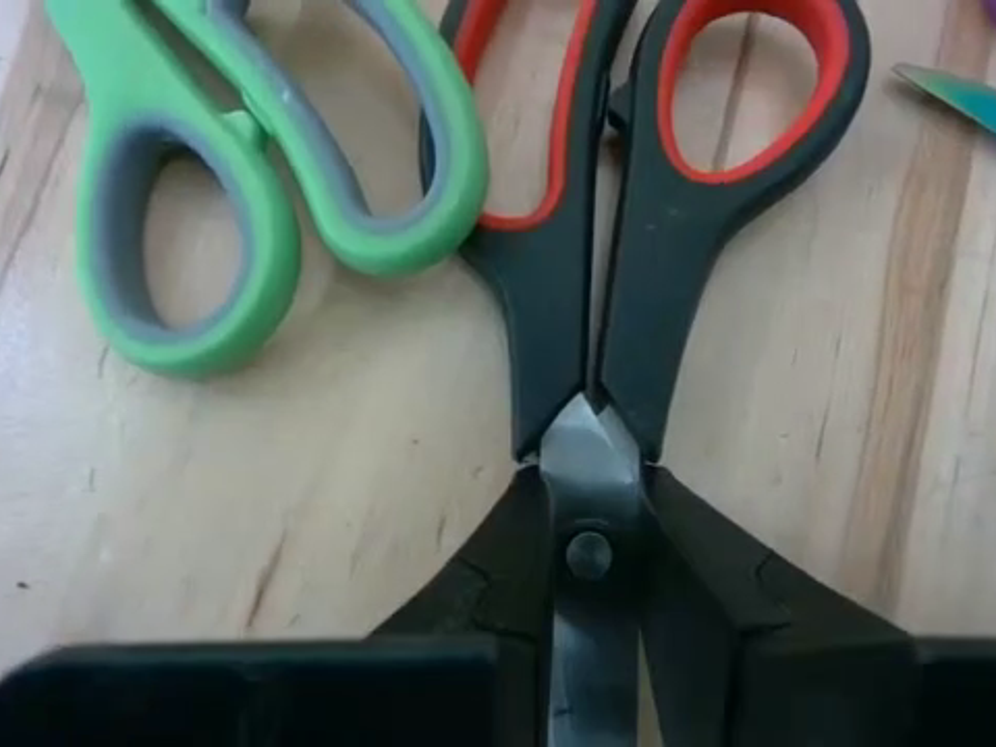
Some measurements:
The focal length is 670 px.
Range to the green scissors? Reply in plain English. I'd estimate 115 mm.
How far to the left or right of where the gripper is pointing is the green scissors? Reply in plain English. 75 mm to the left, roughly.
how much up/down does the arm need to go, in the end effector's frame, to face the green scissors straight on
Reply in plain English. 59 mm up.
